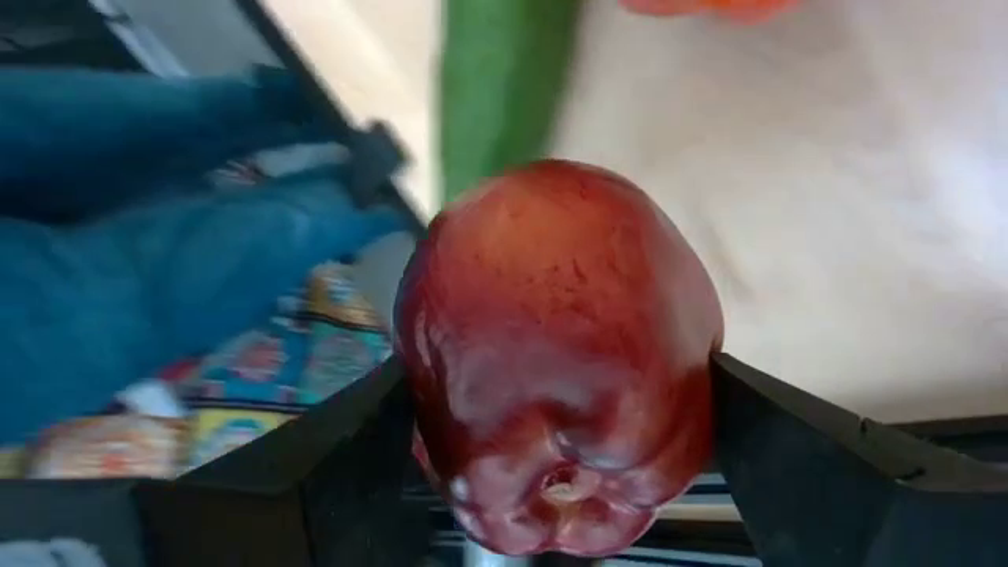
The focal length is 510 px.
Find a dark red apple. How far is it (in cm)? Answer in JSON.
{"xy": [561, 325], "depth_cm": 8.0}
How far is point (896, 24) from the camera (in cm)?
12.5
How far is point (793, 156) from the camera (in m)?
0.154
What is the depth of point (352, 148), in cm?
25.7
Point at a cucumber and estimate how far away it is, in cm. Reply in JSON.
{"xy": [509, 37], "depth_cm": 15.0}
